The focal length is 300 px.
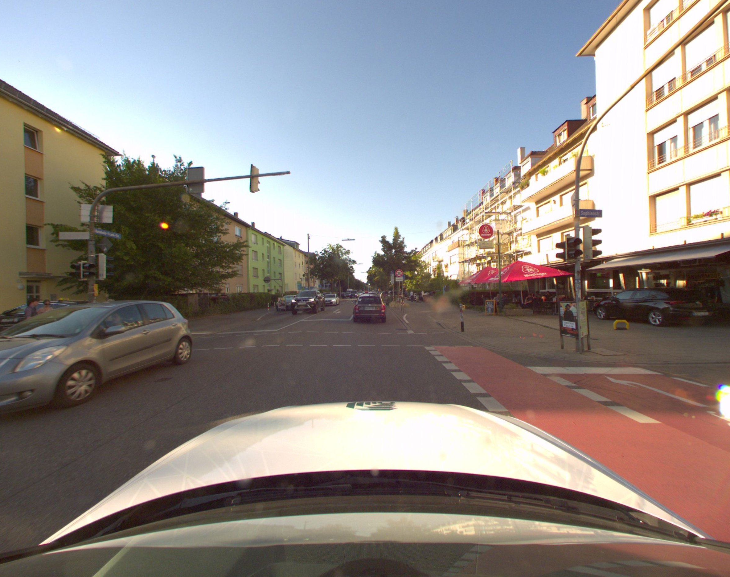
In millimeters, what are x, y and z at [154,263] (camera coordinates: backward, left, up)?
(-19090, 13371, 1559)

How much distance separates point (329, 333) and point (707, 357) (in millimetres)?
10015

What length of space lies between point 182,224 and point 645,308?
25.4 m

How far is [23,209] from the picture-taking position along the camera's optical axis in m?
16.4

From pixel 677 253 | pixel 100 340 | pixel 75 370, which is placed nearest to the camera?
pixel 75 370

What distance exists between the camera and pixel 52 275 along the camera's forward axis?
17623mm

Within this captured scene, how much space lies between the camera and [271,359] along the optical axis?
6772 mm

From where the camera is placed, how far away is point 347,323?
15.1m

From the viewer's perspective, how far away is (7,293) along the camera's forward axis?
1561 centimetres

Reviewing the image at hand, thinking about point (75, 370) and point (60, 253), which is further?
point (60, 253)

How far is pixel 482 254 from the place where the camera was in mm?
31925

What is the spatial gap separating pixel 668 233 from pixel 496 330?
8.75 m

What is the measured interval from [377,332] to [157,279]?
1346 cm

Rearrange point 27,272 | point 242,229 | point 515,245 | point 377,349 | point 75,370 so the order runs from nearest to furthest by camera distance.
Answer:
point 75,370
point 377,349
point 27,272
point 515,245
point 242,229

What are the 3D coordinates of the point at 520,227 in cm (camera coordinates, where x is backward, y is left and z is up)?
(-2629, -1370, 532)

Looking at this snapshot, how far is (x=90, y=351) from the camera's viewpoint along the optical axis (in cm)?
461

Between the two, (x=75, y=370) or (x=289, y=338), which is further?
(x=289, y=338)

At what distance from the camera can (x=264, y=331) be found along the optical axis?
12273 millimetres

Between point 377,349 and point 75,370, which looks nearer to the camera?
point 75,370

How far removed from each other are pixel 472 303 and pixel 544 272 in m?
6.01

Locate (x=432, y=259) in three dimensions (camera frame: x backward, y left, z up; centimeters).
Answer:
(-6845, -1542, 651)

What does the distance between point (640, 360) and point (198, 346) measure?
10175 mm

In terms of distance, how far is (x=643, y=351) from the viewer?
7173 mm
